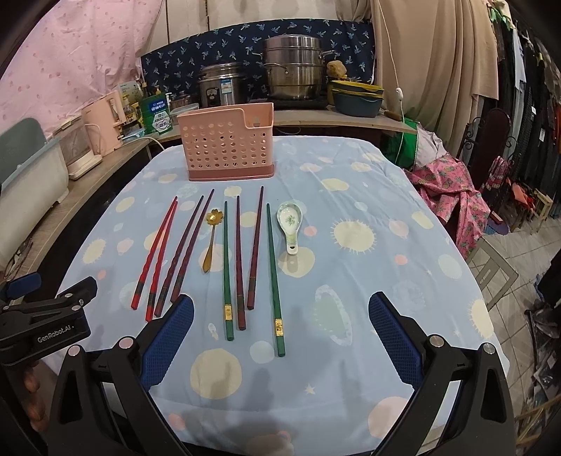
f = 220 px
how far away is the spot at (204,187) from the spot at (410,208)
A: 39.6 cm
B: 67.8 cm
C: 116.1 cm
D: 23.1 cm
A: 39.6 cm
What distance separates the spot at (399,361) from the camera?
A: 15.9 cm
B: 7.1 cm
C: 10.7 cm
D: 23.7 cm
B: 7.1 cm
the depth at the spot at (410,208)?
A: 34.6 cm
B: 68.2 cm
A: 34.6 cm
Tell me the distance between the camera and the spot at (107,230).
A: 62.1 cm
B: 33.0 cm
B: 33.0 cm
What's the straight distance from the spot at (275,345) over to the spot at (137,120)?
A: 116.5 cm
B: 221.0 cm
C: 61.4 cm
A: 116.5 cm
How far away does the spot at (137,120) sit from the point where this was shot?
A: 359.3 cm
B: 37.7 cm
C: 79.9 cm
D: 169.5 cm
C: 79.9 cm
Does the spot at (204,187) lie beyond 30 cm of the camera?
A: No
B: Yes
B: Yes
